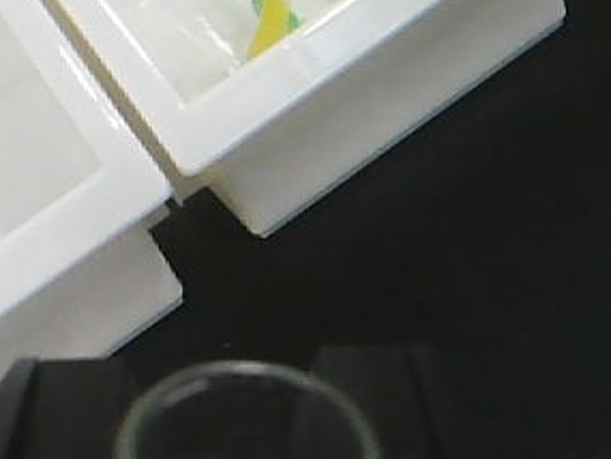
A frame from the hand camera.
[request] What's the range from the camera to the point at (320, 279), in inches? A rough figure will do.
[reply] 13
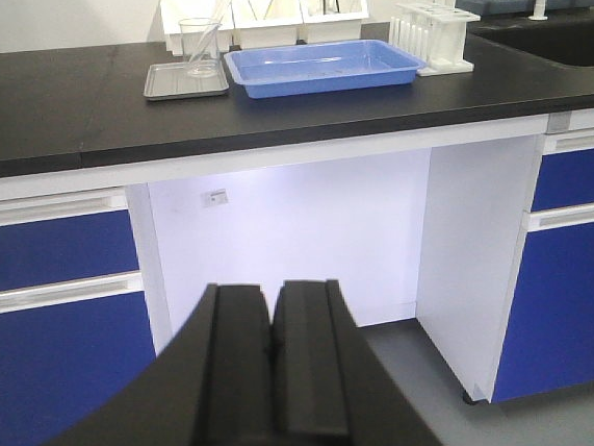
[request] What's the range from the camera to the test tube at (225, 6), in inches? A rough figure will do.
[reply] 44
